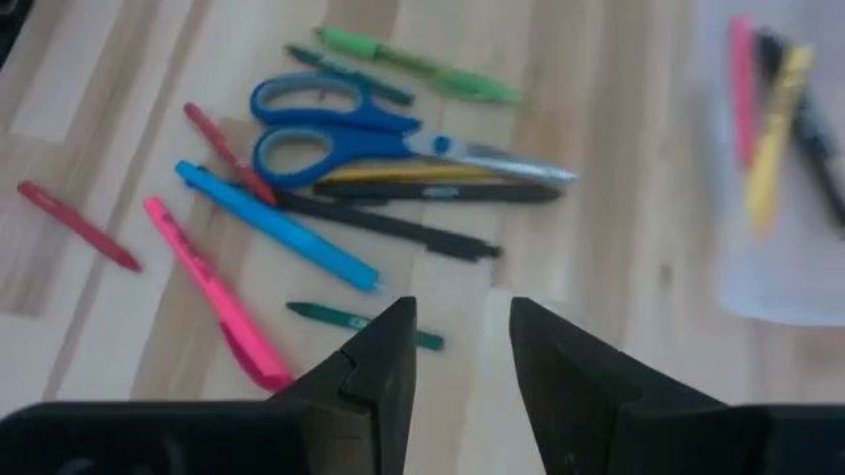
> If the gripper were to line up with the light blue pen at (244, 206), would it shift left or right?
left
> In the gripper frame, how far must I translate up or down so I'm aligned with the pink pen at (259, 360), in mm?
80 down
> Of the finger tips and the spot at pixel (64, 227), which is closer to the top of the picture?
the spot at pixel (64, 227)
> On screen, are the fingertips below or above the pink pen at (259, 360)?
above
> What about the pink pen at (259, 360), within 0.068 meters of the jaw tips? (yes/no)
no
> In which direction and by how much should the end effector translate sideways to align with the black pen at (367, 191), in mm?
43 to the left
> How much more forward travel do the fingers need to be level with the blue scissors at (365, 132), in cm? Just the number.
16.1
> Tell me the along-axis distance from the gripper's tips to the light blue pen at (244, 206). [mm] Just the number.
130
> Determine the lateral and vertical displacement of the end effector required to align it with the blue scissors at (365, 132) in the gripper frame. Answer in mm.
45 to the left and 27 up
